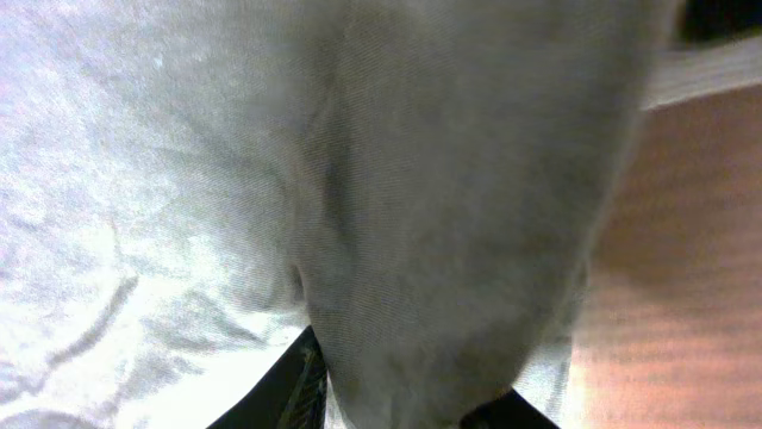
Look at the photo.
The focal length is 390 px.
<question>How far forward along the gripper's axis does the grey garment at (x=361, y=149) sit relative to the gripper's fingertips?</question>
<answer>0.022 m</answer>
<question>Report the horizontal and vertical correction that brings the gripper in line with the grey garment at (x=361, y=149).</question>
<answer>0.004 m to the left and 0.045 m up</answer>
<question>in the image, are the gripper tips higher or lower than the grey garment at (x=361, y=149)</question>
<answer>lower</answer>
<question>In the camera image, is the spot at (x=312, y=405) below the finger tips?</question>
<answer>yes</answer>
